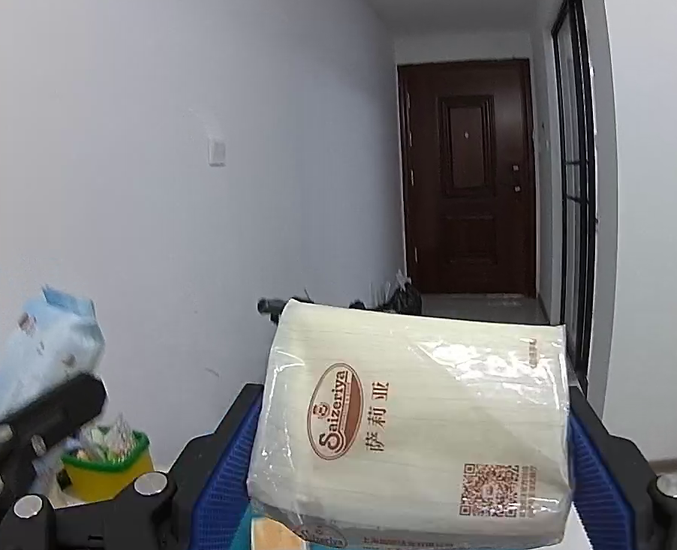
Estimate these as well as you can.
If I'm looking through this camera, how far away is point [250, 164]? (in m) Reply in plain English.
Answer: The scene depth at point [250, 164] is 1.62 m.
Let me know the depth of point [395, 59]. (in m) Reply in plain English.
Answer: The range from the camera to point [395, 59] is 3.87 m.
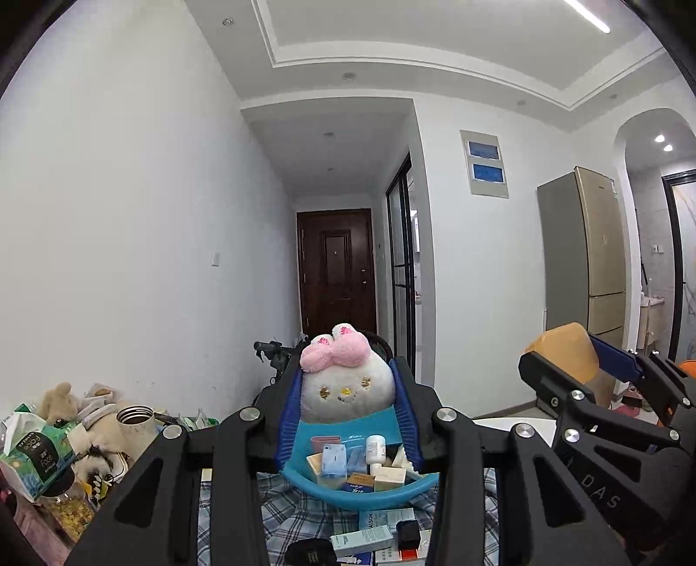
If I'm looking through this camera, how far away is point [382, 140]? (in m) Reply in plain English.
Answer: The scene depth at point [382, 140] is 2.27 m.
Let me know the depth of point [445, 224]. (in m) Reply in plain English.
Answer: The range from the camera to point [445, 224] is 1.58 m.
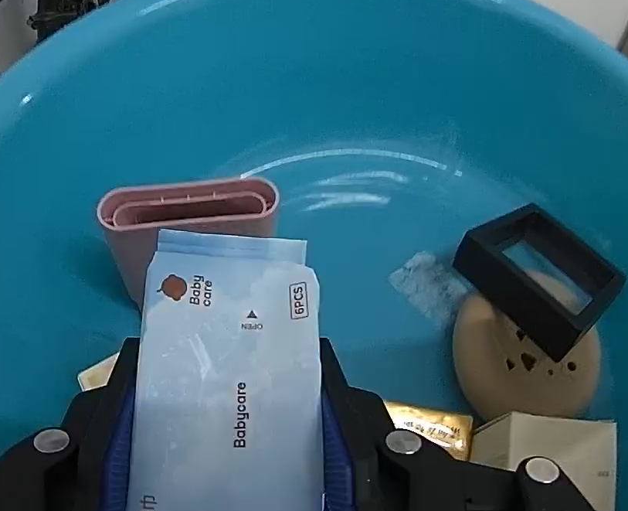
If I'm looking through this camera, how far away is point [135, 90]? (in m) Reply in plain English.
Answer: The scene depth at point [135, 90] is 0.18 m.
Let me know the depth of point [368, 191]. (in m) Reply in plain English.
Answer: The range from the camera to point [368, 191] is 0.24 m.
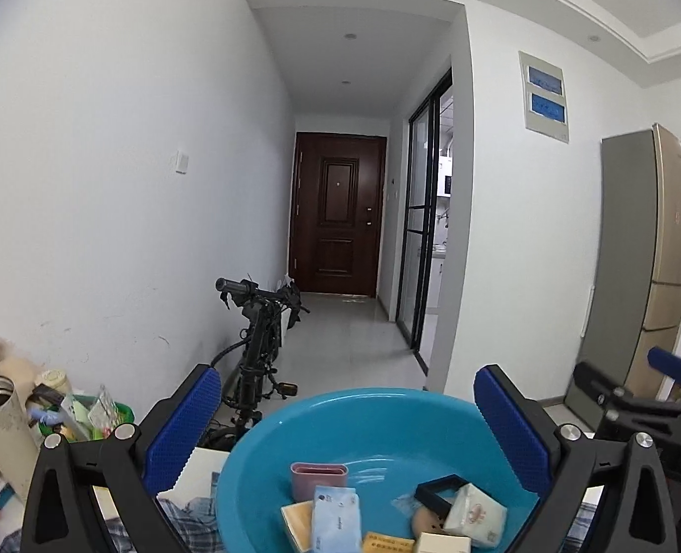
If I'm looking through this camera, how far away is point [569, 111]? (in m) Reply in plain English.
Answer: The scene depth at point [569, 111] is 1.19 m.
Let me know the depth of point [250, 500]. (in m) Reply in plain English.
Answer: The range from the camera to point [250, 500] is 0.22 m.
